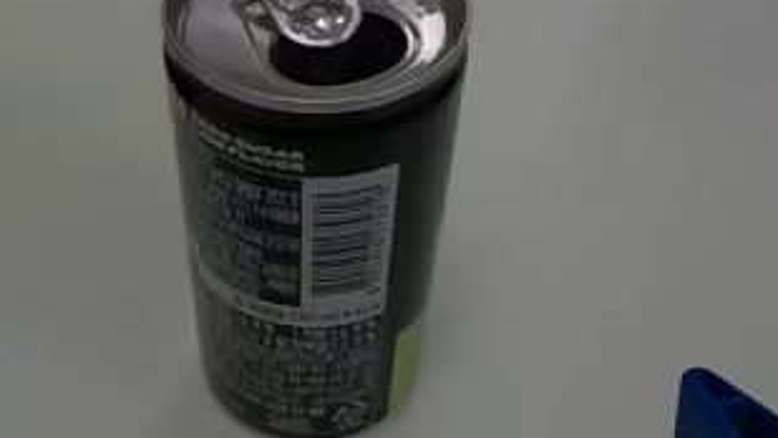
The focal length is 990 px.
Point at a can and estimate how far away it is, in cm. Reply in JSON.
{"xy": [313, 174], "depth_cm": 16.1}
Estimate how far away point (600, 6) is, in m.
0.342
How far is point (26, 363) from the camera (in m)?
0.239
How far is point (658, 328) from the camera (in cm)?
24.7
